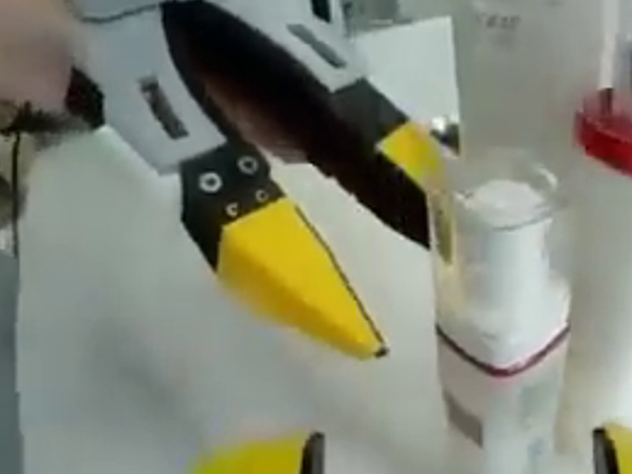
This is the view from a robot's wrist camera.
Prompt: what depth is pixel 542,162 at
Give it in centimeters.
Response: about 13.9 centimeters

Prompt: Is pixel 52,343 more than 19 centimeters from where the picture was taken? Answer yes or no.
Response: yes

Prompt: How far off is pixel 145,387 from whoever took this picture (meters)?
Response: about 0.247 meters

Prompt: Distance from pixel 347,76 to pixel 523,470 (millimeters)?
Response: about 140 millimeters

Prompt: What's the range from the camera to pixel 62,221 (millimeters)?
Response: about 423 millimeters

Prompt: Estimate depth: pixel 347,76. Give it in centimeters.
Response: about 16.7 centimeters

